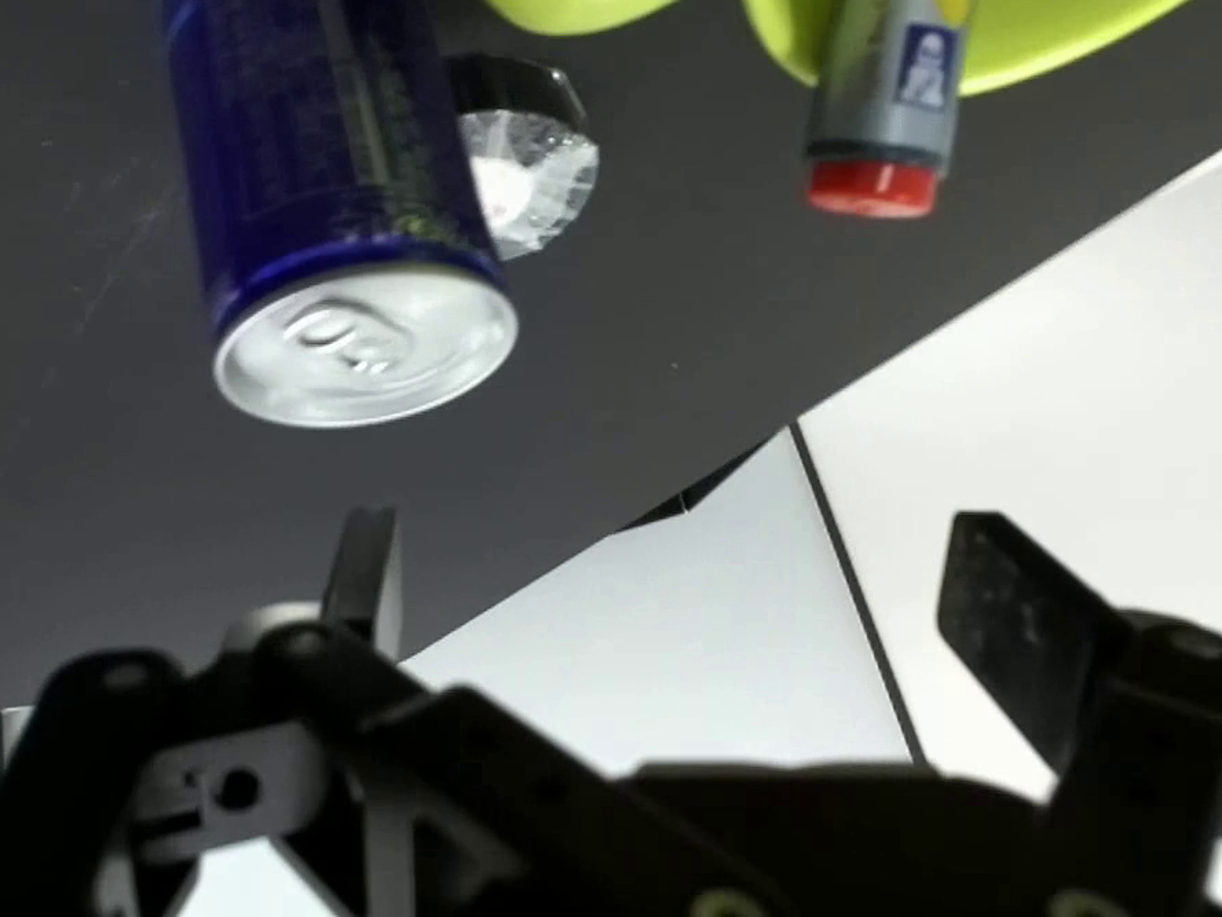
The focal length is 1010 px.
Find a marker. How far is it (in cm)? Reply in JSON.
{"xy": [886, 62], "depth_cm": 13.7}
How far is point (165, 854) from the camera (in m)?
0.108
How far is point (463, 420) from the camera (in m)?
0.475
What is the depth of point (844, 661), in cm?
111.6
